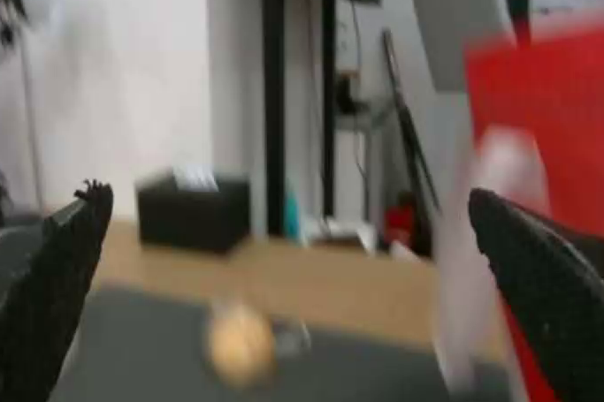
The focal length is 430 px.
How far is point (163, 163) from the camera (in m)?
0.97
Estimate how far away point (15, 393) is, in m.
0.08
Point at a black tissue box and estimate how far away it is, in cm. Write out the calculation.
Position in the image: (178, 217)
Endpoints: (138, 208), (250, 218)
Apparent span = √((250 - 138)² + (218 - 208)²) = 112 px
Physical span ≈ 22.3 cm
Depth = focal length · physical span / apparent span = 430 · 22.3 / 112 = 85.6 cm
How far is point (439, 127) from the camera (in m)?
2.76
